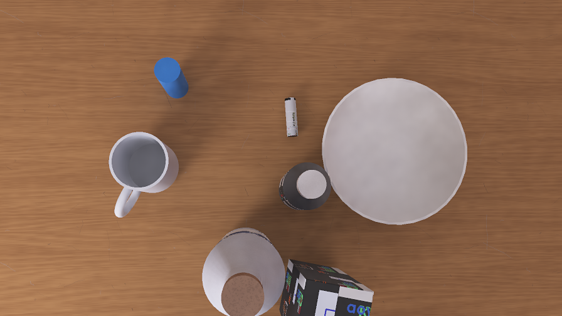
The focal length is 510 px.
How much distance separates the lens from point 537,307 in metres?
0.67

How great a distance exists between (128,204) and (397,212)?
1.088 ft

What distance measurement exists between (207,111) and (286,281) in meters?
0.24

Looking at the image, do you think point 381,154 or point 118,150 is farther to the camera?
point 381,154

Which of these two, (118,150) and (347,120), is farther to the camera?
(347,120)

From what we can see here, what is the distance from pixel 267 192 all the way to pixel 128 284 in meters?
0.21

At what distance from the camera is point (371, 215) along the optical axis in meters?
0.63

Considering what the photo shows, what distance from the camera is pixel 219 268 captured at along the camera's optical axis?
0.44 meters

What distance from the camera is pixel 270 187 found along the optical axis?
66.6 cm

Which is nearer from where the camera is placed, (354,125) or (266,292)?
(266,292)

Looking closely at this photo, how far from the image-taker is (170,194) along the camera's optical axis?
65.7 centimetres

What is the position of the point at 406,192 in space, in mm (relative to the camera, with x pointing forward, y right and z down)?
(666, 162, 44)

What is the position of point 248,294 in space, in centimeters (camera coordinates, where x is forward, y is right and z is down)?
(35.6, -2.2, 9.5)

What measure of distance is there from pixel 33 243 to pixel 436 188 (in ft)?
1.67

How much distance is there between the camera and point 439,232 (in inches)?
26.54

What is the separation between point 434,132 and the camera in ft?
2.19

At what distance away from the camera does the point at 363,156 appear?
67.4 cm
